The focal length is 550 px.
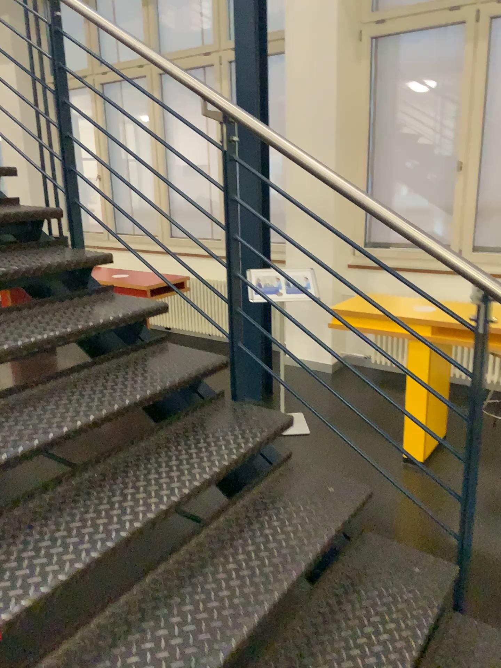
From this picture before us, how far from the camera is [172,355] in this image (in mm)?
2045

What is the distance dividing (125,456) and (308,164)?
100cm

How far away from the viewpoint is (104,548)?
1279 mm

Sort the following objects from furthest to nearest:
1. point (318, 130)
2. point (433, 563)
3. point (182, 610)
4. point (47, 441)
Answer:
point (318, 130) > point (433, 563) > point (47, 441) > point (182, 610)

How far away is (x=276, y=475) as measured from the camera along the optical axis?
1882 millimetres

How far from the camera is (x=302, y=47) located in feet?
14.0

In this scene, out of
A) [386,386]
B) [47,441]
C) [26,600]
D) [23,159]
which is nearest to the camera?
[26,600]

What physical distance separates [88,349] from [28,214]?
79cm

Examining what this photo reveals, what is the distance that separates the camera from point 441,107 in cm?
426

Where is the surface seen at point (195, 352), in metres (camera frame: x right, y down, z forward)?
(-0.20, 0.10, 2.10)

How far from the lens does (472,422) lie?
1619mm

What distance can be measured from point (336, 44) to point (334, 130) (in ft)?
2.12

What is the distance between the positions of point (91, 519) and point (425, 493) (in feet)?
6.65

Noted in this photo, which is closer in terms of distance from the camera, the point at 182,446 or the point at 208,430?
the point at 182,446

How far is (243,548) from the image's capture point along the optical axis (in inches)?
58.8

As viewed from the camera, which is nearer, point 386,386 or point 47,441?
point 47,441

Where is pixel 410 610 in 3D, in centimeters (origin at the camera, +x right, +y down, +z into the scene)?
(43, 77, 150)

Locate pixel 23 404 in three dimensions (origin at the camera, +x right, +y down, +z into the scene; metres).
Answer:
(-0.66, 0.23, 1.61)

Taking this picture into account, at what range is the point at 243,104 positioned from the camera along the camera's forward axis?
369cm

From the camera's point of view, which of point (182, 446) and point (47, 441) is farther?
point (182, 446)

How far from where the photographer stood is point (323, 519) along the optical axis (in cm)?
164

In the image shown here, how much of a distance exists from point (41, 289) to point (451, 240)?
10.6 feet

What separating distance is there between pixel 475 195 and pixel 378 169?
850 mm
